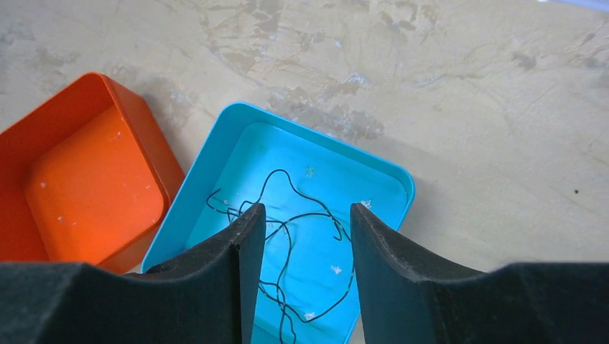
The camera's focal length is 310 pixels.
Which way must the orange tray @ (92, 175) move to be centred horizontally in the photo, right or left?

right

To line up with the blue tray @ (256, 143), should the gripper sidestep left or right?

left

Say the robot moves its gripper 8 inches forward in the direction it's pointing. Would the fingertips end up short of where they'd be level with the blue tray @ (256, 143)?

Nope

